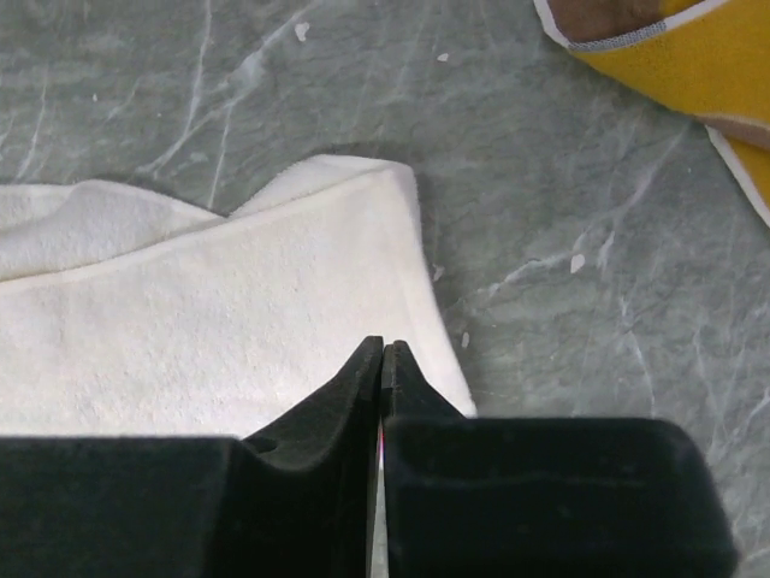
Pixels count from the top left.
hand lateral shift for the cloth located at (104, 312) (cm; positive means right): -15.9
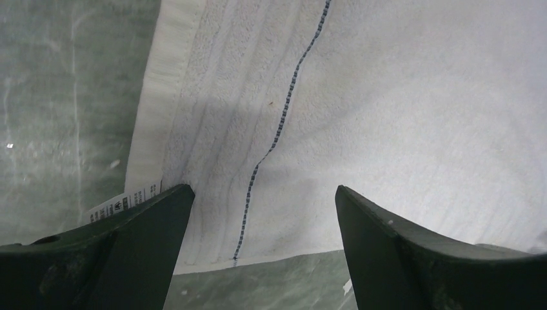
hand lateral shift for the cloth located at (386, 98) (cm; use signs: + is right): 8.1
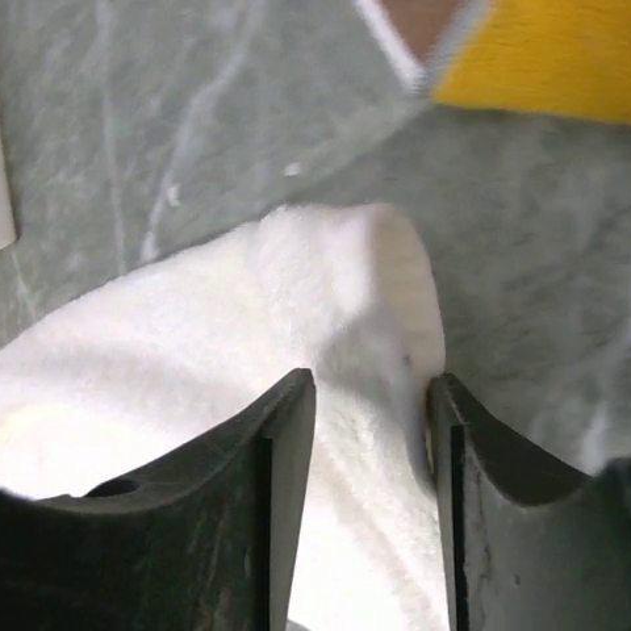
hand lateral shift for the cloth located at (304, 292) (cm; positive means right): -2.1
